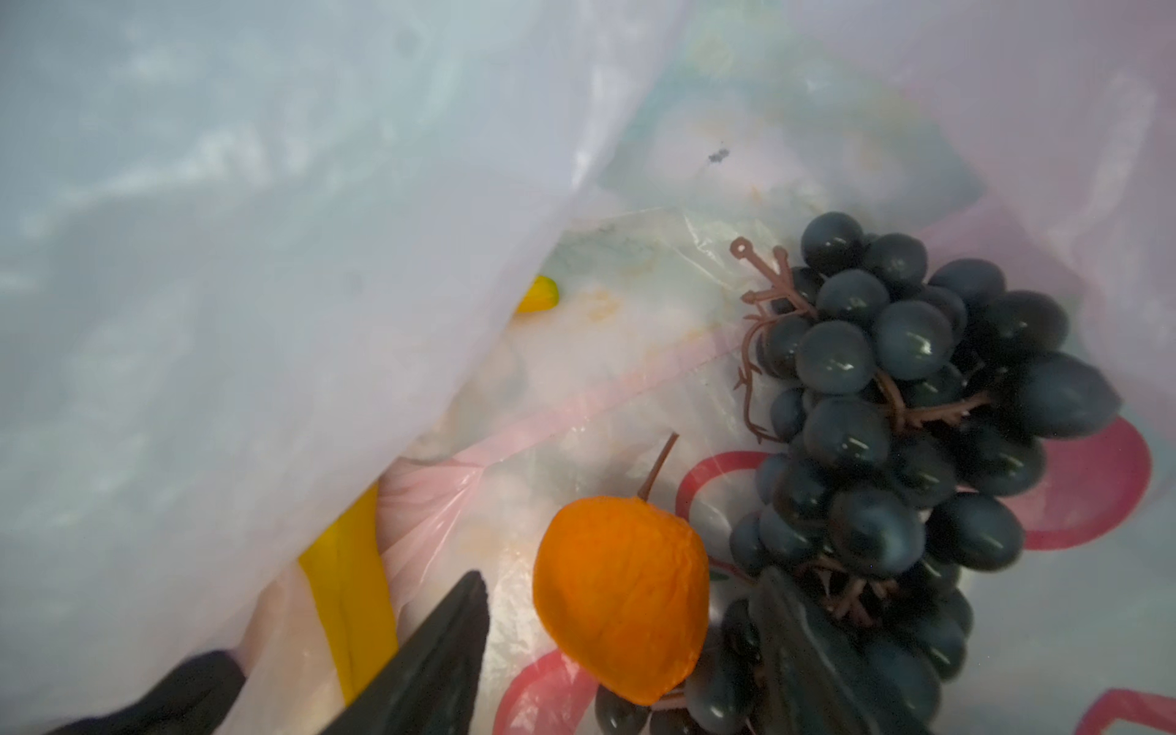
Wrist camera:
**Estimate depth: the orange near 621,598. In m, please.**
0.104 m.

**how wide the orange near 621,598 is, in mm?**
48 mm.

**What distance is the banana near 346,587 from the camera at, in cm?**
12.7 cm.

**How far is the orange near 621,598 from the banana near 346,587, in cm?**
8.9 cm.

